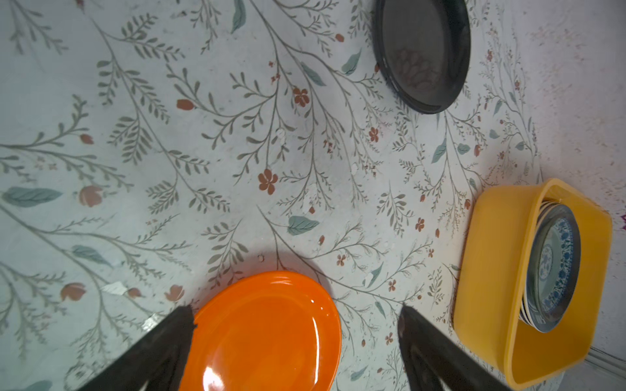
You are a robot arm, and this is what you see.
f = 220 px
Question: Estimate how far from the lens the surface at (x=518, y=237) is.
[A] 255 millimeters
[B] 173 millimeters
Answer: [A]

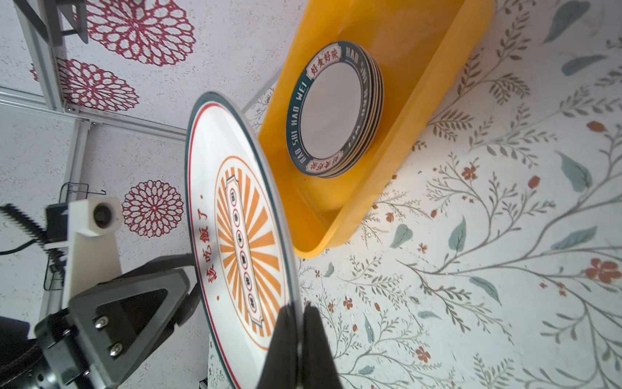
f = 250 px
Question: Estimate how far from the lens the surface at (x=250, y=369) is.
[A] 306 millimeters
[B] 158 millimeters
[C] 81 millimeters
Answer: [B]

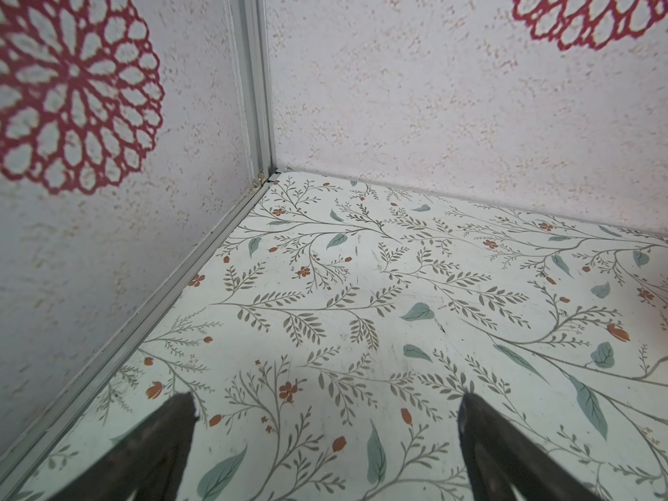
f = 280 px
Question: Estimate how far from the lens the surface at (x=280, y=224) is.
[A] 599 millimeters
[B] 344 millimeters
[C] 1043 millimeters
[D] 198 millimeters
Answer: [B]

